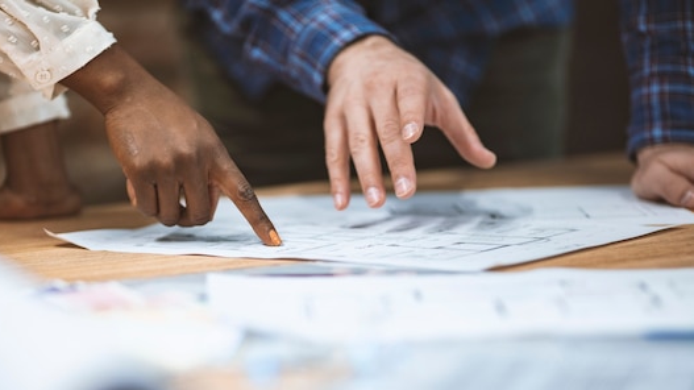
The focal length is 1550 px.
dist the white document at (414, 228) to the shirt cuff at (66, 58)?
0.36m
